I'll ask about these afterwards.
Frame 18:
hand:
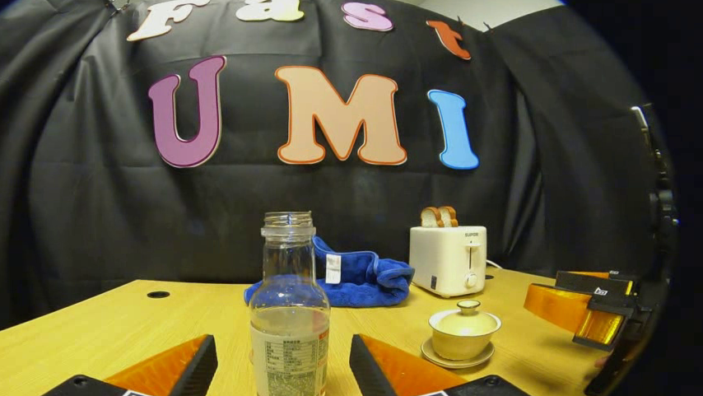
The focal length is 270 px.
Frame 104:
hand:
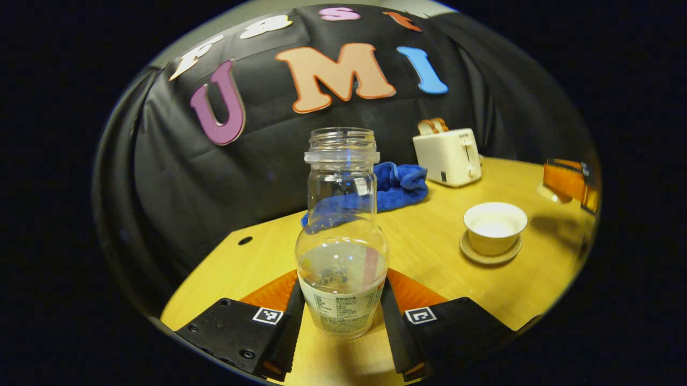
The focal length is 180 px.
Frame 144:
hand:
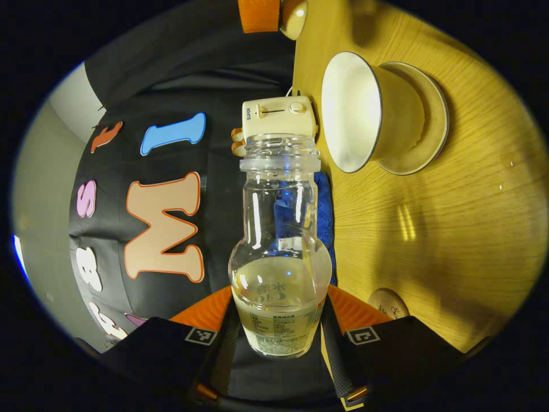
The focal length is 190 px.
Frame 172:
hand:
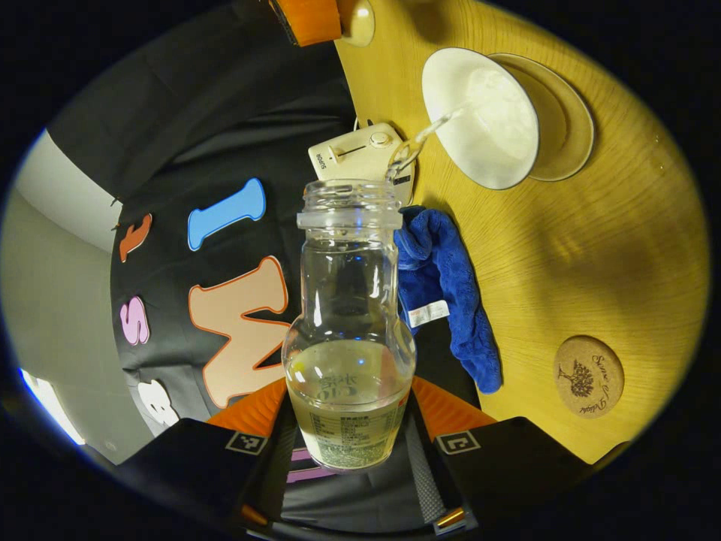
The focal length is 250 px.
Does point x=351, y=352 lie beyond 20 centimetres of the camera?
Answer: No.
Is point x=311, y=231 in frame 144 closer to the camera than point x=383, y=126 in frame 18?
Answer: Yes.
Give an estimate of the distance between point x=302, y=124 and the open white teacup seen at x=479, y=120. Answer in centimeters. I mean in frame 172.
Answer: Approx. 64 centimetres.
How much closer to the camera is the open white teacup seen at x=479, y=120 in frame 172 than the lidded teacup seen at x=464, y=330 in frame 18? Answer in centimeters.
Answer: 14 centimetres.
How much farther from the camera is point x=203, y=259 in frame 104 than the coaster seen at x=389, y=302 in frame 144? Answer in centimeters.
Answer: 40 centimetres.
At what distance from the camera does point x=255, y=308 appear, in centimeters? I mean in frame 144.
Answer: Approx. 8 centimetres.
